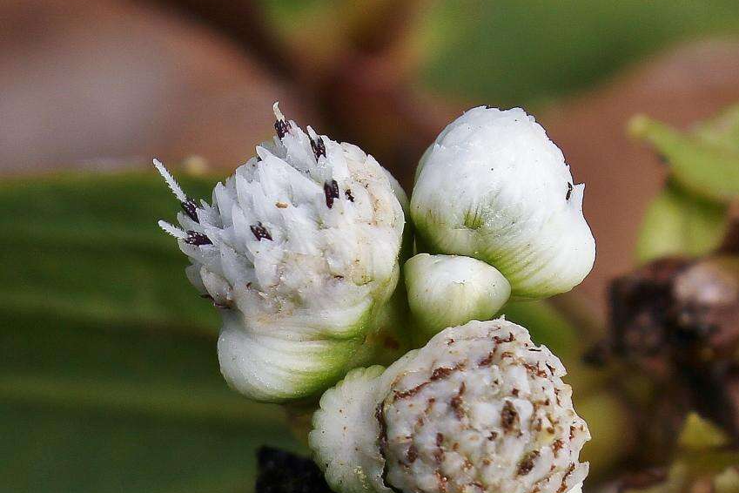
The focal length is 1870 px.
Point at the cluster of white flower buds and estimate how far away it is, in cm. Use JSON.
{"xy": [461, 476], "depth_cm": 6.7}
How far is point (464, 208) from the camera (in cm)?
7.2
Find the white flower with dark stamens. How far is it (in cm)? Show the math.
Position in the image: (294, 260)
Edges: (270, 397), (312, 130)
Size in pixels = sqrt((312 - 270)^2 + (397 - 130)^2) = 270 px
Physical size ≈ 1.0 cm
Depth = focal length * physical size / size in pixels = 1870 * 1.0 / 270 = 6.9 cm
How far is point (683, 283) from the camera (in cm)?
9.1
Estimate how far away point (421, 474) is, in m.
0.067
